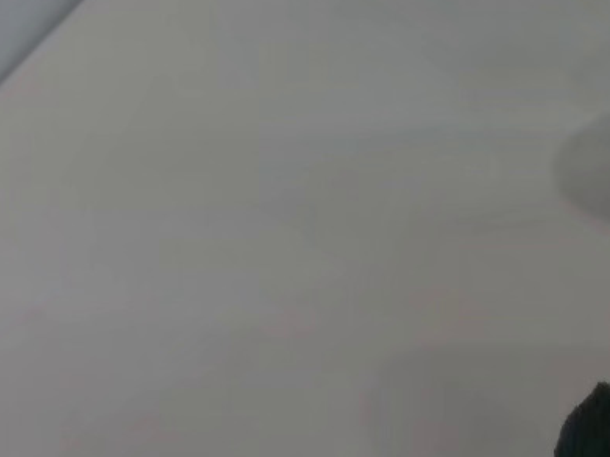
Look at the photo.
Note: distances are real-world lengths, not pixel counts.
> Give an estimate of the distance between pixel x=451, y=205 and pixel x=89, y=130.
6.9 in
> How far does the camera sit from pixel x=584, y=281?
11.8 in
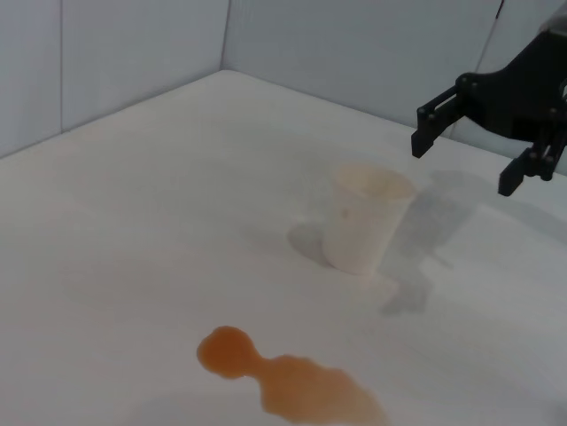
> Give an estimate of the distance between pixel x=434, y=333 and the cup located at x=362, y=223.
4.1 in
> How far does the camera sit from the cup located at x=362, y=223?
17.4 in
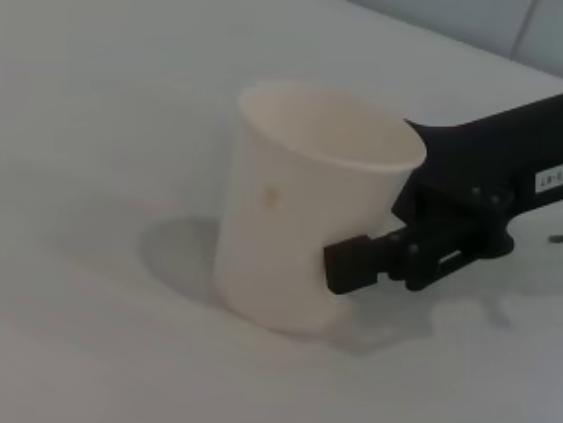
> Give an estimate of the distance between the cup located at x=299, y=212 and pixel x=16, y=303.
4.3 in
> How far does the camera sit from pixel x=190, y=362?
17.4 in
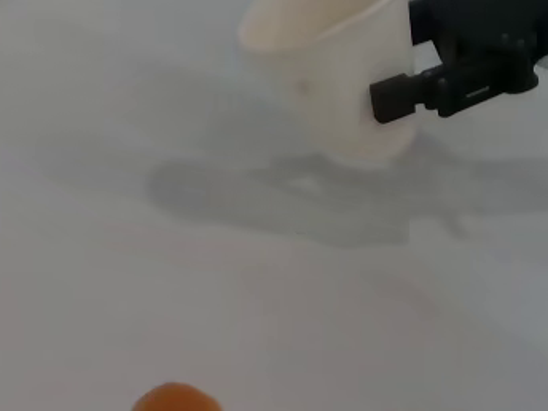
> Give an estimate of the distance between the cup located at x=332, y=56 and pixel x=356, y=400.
6.1 in
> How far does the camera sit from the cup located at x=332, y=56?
17.4 in
